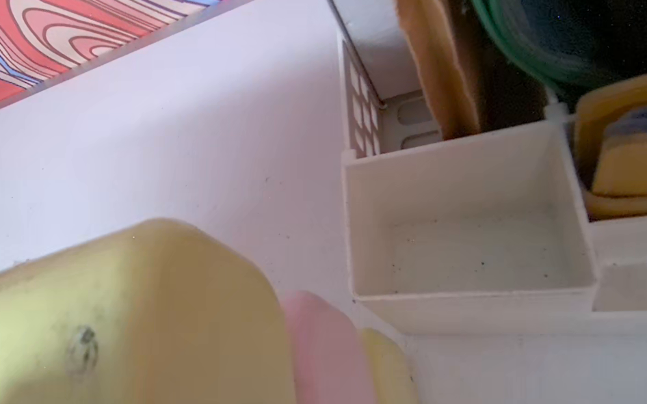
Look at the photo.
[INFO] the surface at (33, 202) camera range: 46 centimetres
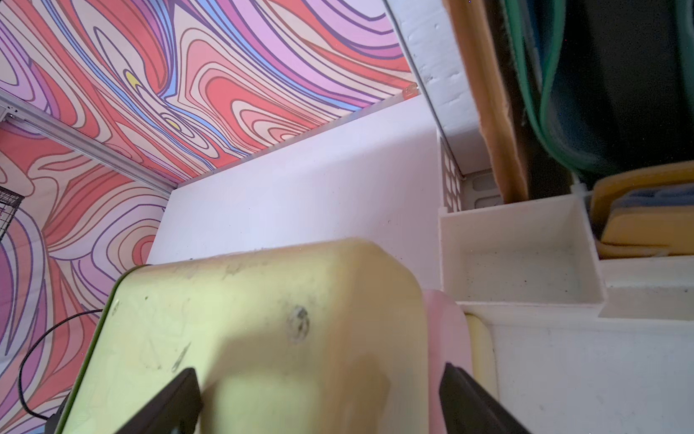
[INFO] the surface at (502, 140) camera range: 16 centimetres
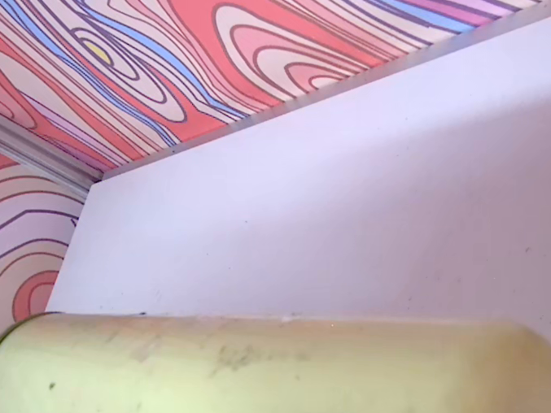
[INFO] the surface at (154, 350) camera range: 12 centimetres
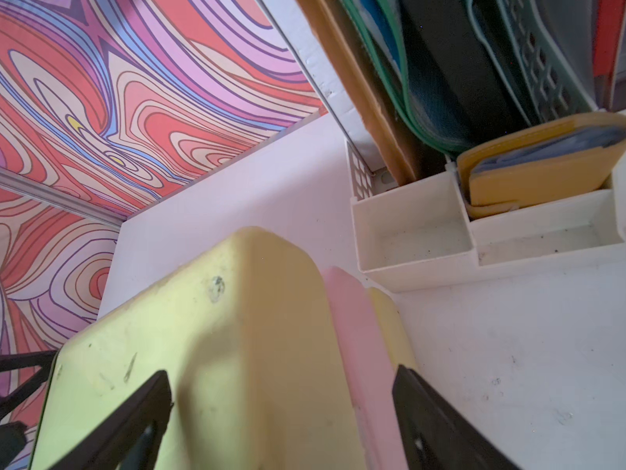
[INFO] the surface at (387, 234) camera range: 31 centimetres
